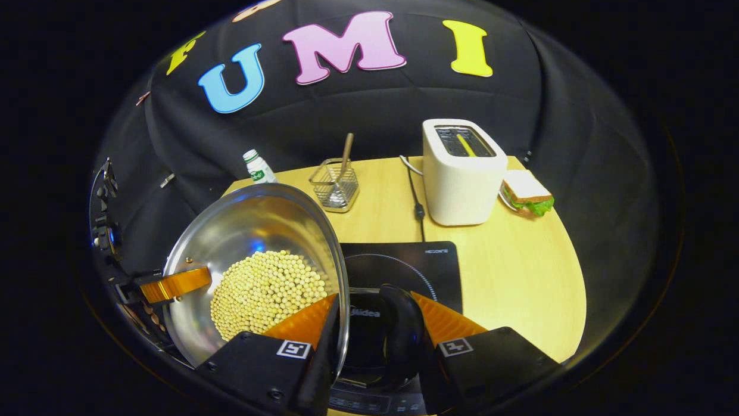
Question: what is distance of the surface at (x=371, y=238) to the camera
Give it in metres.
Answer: 0.374

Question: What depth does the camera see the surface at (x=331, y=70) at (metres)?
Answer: 0.467

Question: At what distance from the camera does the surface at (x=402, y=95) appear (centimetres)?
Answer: 53.6

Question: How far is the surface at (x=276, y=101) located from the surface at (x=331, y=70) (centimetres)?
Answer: 24.7

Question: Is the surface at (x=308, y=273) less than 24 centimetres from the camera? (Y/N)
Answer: Y

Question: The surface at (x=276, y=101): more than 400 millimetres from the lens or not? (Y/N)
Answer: Y

